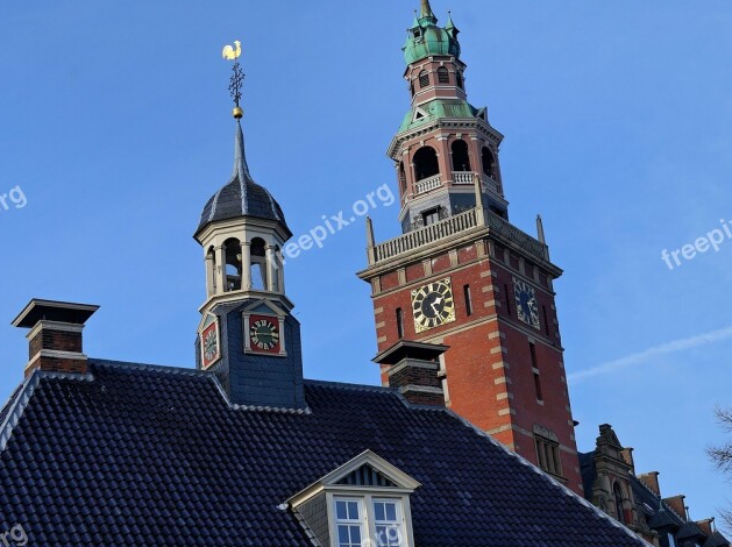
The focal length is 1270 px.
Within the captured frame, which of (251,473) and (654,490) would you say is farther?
(654,490)

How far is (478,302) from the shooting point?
58.4 m

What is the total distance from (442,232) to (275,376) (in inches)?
1311

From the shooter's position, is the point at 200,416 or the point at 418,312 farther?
the point at 418,312

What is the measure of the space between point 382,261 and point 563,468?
1321 cm

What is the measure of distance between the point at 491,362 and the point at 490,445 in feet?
88.0

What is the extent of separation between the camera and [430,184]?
6384 centimetres

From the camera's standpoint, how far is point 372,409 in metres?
29.7

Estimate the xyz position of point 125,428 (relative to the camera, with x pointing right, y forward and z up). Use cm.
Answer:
(-483, 2543, -312)

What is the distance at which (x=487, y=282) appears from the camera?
192ft

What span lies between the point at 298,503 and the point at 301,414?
3.65m

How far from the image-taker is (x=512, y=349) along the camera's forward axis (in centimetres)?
5814

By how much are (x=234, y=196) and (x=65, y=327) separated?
20.5 ft

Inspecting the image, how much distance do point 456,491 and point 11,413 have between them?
9.49 m

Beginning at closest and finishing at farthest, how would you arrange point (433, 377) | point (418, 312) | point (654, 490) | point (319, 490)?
point (319, 490) < point (433, 377) < point (418, 312) < point (654, 490)

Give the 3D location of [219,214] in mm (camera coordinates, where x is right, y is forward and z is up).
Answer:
(-3552, 30699, 1424)

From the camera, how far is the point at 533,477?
29174 mm

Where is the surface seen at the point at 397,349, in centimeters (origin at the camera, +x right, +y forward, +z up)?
(79, 3173, -191)

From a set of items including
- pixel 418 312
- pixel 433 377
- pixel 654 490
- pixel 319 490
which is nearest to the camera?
pixel 319 490

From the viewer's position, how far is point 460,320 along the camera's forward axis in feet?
193

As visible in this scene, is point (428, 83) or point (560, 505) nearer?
point (560, 505)

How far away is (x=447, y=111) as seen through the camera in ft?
216

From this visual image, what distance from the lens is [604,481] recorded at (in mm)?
59646
